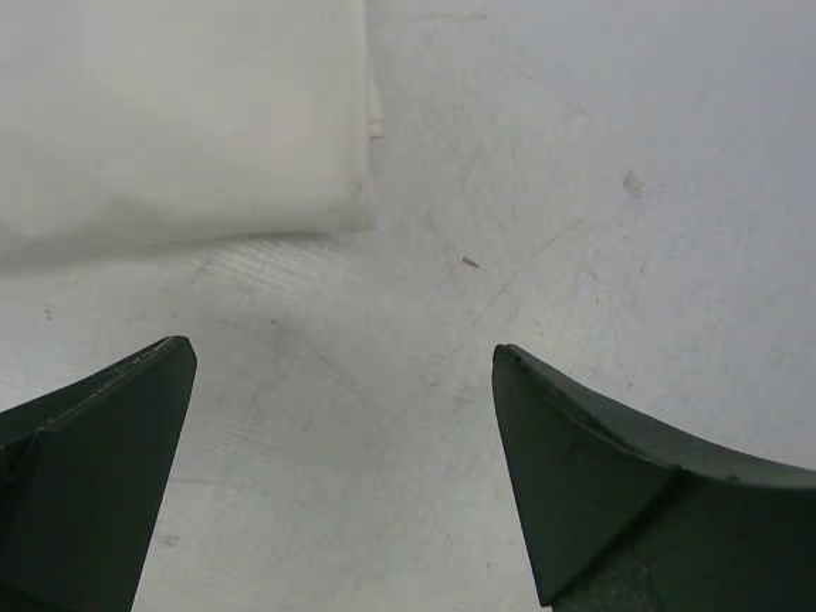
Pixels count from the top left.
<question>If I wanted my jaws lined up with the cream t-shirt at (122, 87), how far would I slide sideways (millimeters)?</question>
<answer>84 millimeters left</answer>
